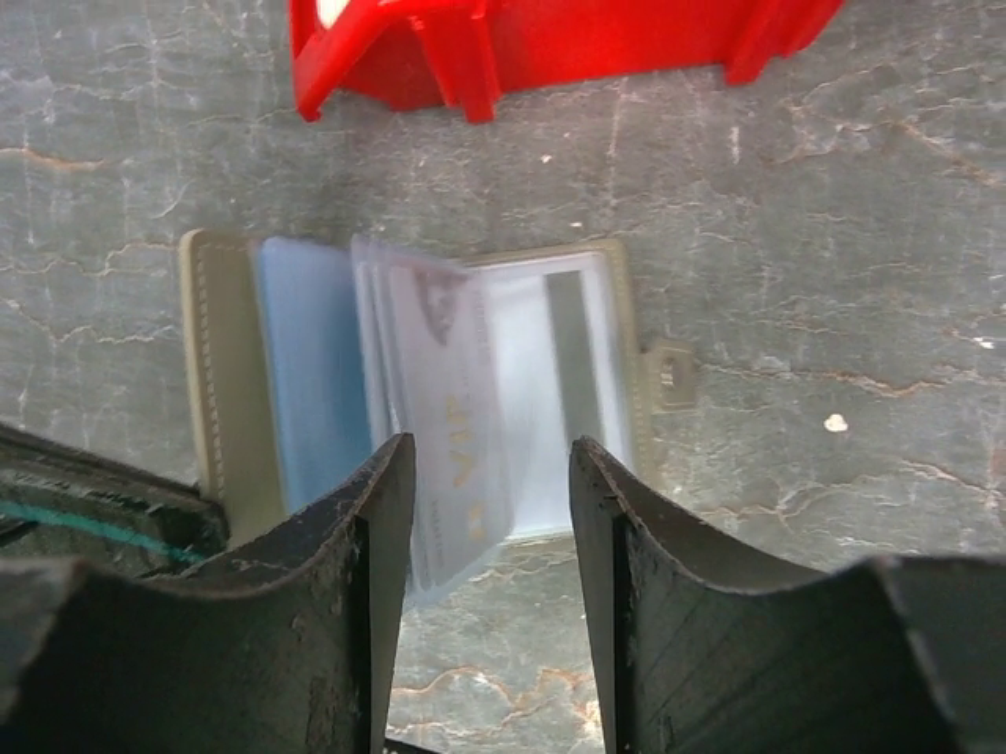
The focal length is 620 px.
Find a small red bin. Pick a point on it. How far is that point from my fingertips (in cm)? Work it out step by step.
Where the fingertips would meet: at (491, 452), depth ≈ 14.9 cm
Small red bin: at (406, 54), depth ≈ 17.2 cm
Ahead = object depth − fingertip depth = 17.2 − 14.9 = 2.3 cm
Right of the fingertips ≈ -2.4 cm
Down from the fingertips ≈ -10.9 cm
Distance = √(ahead² + right² + down²) = √(2.3² + (-2.4)² + (-10.9)²) = 11.4 cm
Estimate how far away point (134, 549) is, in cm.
12.2
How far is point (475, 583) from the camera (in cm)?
22.2
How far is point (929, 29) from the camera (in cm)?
20.7
